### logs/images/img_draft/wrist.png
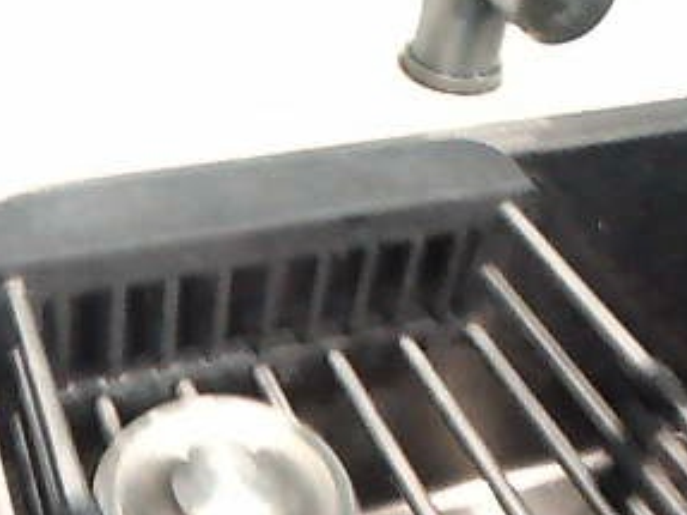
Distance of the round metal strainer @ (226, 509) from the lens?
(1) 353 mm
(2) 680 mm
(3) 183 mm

(1) 353 mm

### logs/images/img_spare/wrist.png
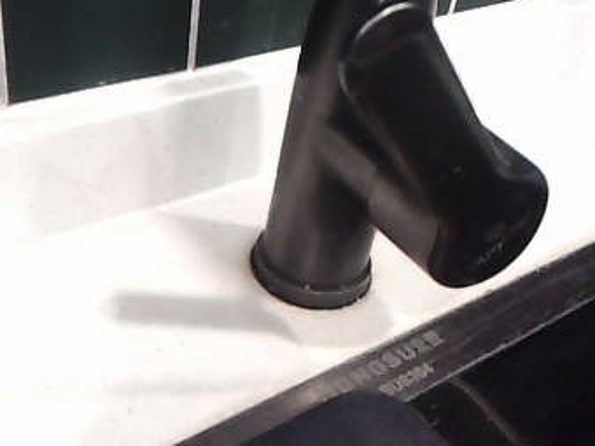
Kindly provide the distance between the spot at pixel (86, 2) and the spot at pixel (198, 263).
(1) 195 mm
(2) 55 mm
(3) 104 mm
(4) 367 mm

(3) 104 mm

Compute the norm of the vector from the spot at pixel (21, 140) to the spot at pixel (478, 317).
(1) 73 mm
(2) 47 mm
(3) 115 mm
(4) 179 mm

(4) 179 mm

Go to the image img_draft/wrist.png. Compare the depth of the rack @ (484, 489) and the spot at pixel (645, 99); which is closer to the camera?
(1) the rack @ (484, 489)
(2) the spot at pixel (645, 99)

(1) the rack @ (484, 489)

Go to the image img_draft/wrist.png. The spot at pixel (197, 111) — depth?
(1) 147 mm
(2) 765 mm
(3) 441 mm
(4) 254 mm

(3) 441 mm

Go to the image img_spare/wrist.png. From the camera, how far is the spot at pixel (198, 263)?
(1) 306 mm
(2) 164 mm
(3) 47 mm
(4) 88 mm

(1) 306 mm

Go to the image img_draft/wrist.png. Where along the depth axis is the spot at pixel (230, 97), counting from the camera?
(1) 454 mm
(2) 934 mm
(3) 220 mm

(1) 454 mm

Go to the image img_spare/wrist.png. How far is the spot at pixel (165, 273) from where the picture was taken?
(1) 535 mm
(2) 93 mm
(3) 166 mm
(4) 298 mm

(4) 298 mm

